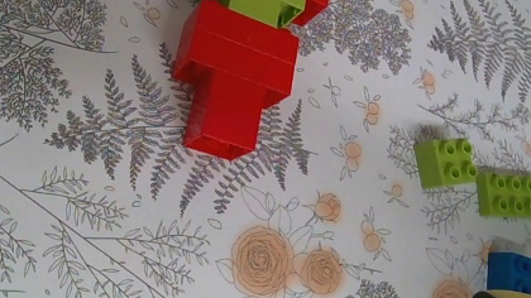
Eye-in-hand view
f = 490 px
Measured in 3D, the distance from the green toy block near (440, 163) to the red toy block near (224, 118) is 165 mm.
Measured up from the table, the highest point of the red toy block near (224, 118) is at 32 mm.
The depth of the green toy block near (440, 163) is 332 mm.
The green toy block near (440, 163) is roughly 35 mm across.
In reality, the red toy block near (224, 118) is 38 mm wide.
